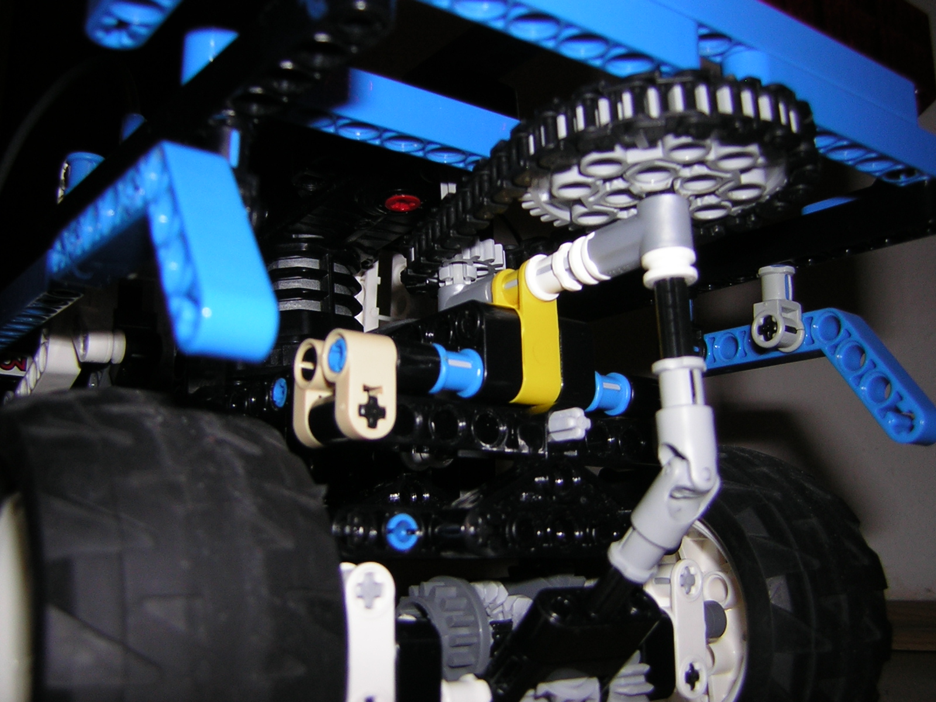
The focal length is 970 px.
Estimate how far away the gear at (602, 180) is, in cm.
15.6
